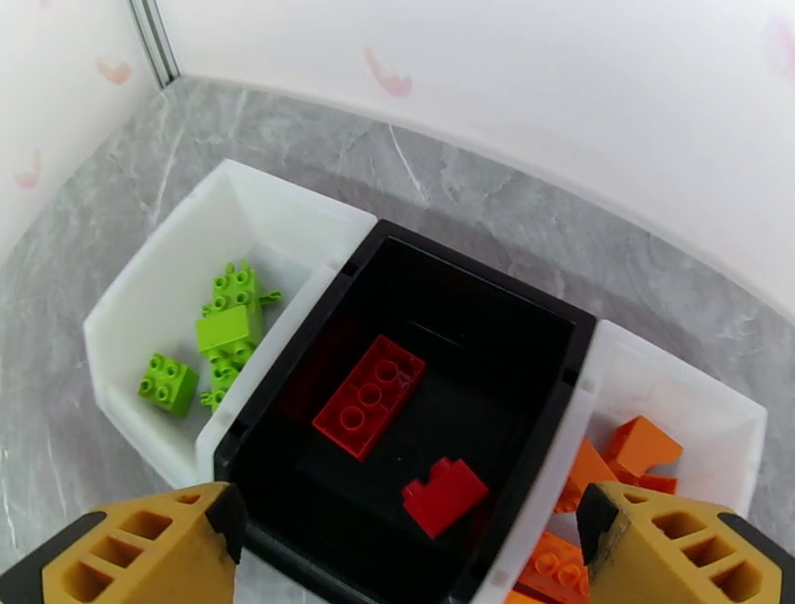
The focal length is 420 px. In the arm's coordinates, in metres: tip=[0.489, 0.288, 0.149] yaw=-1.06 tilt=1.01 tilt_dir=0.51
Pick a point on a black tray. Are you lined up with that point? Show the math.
Black tray: at (487, 367)
Spot straight below the gripper: (415, 517)
Error right in the image ≈ 0.045 m
Error up in the image ≈ 0.091 m
Image right, in the arm's axes = (cos(yaw), sin(yaw)) = (cos(-1.06), sin(-1.06)) = (0.489, -0.872)
Image up, in the arm's axes = (-sin(yaw), cos(yaw)) = (0.872, 0.489)
Move = error right * image right + error up * image up = 0.045 * (0.489, -0.872) + 0.091 * (0.872, 0.489) = (0.101, 0.005) m
New position = tip + move = (0.489, 0.288) + (0.101, 0.005) = (0.590, 0.293) m
Length of the move = sqrt(0.101^2 + 0.005^2) = 0.101 m
Lined up (within 0.02 m)? 0.101 >= 0.02, so no
